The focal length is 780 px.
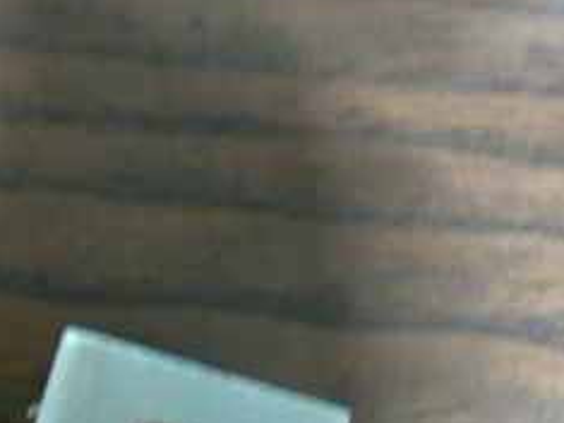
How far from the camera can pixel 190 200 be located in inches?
4.36

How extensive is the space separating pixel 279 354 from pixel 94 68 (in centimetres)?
4.8

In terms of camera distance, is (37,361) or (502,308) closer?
(37,361)

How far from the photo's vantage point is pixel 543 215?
12.6 centimetres

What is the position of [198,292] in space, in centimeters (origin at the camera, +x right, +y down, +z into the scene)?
(-1.2, 1.1, 10.9)

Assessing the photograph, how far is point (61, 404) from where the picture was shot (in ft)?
0.246

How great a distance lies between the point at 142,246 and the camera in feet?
0.353

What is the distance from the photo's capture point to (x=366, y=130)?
0.120 m

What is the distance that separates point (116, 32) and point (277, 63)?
24mm

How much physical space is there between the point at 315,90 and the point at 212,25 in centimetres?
1.8

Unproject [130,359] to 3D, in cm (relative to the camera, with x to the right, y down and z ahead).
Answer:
(-1.5, 1.5, 7.7)

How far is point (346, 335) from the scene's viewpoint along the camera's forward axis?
0.373 feet

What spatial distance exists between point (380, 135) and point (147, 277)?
40 millimetres

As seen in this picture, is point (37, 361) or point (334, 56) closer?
point (37, 361)

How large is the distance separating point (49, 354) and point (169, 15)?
52mm

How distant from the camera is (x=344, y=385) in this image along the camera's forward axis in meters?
0.112

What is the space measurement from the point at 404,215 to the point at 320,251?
0.045 feet

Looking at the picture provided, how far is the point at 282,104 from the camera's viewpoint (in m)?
0.117

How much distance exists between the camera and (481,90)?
12.7 cm

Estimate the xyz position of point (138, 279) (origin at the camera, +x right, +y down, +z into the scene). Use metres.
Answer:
(-0.020, 0.009, 0.107)
